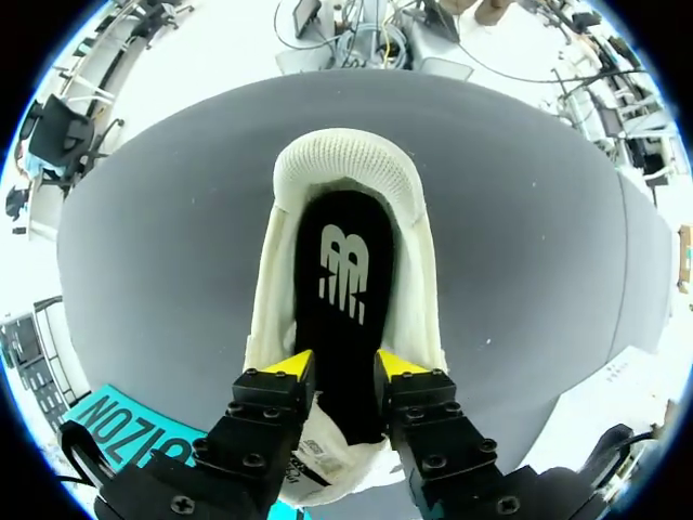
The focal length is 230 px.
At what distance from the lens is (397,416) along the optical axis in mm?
67

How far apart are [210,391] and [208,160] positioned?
9.37 inches

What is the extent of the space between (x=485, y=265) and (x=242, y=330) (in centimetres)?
22.0

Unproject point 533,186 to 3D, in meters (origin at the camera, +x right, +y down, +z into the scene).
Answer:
(0.187, -0.079, 0.162)

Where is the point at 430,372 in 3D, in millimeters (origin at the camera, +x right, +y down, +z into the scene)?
(36, 46, 87)

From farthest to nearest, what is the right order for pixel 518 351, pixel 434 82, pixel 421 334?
pixel 518 351
pixel 434 82
pixel 421 334

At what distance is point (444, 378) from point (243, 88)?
279mm

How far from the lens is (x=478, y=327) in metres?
0.18

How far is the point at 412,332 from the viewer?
10.3 cm

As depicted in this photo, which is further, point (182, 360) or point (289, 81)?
point (182, 360)

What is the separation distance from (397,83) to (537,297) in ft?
0.82

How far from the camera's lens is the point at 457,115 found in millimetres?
159

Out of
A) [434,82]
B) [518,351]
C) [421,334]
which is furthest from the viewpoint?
[518,351]

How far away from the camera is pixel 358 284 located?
0.404ft

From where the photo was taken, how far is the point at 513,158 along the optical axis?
0.16 meters

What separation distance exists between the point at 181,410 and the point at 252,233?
0.26m

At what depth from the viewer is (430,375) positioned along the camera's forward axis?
8.4cm

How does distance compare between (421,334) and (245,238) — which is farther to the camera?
(245,238)

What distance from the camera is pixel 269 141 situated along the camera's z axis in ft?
0.54

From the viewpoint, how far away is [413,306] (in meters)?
0.10

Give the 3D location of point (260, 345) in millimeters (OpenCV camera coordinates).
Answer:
(-42, 38, 100)

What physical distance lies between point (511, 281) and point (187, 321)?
0.31 m

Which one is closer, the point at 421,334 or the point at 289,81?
the point at 421,334
